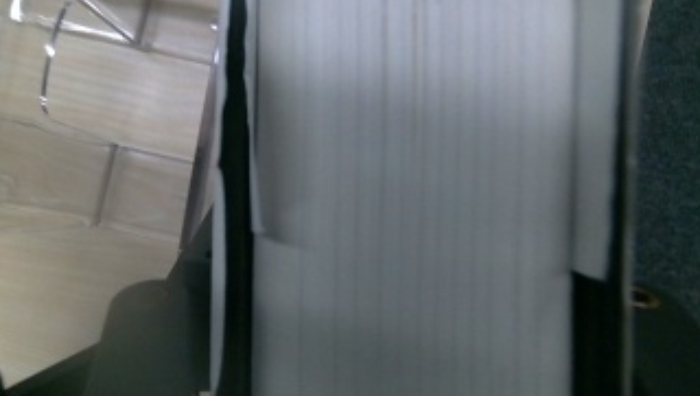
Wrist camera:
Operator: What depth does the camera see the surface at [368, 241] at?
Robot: 6.5 cm.
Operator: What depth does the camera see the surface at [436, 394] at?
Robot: 6.7 cm.
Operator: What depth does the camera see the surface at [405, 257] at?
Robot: 6.5 cm.
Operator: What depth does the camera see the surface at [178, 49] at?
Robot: 25.3 cm.
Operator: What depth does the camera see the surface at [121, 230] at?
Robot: 25.1 cm.
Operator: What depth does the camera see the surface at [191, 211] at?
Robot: 25.3 cm.
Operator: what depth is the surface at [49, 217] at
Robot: 24.9 cm.
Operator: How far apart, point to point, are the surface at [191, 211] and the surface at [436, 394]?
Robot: 21.2 cm.
